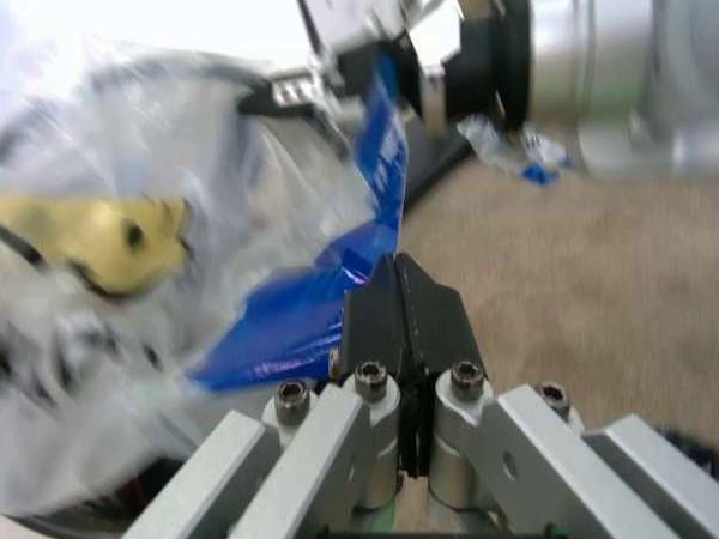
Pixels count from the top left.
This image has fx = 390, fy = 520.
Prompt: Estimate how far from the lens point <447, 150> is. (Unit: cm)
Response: 122.4

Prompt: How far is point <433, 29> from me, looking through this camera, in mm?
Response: 236

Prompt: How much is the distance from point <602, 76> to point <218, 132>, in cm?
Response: 24.1

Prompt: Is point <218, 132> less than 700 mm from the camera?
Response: Yes

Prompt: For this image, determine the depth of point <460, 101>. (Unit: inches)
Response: 9.6

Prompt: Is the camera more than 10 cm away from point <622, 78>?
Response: Yes

